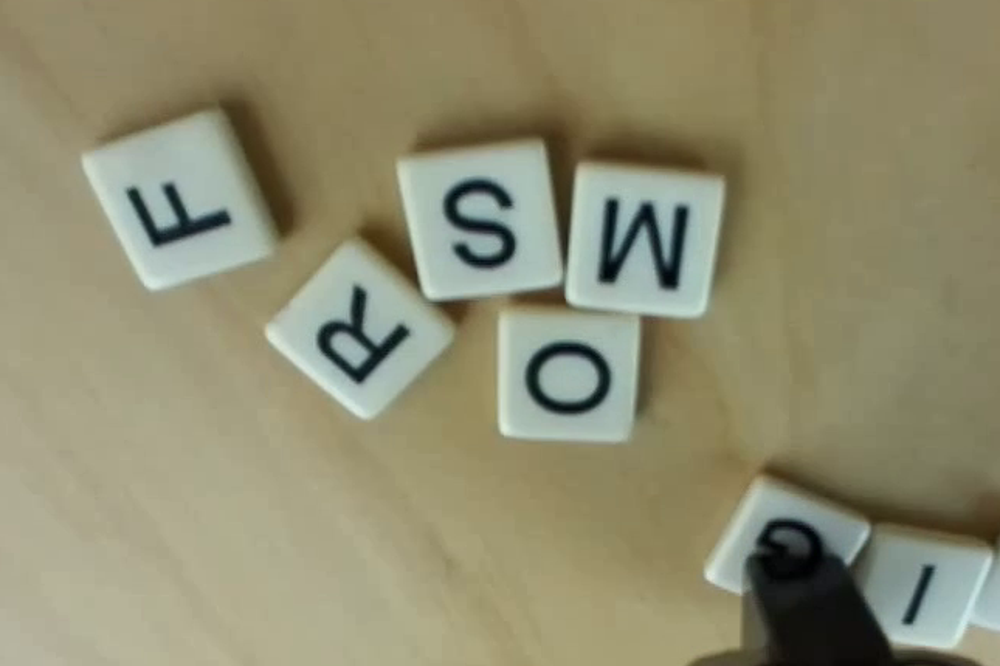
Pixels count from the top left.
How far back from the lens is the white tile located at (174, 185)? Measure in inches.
6 inches or so.

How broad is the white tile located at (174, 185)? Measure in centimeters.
It measures about 2 centimeters.

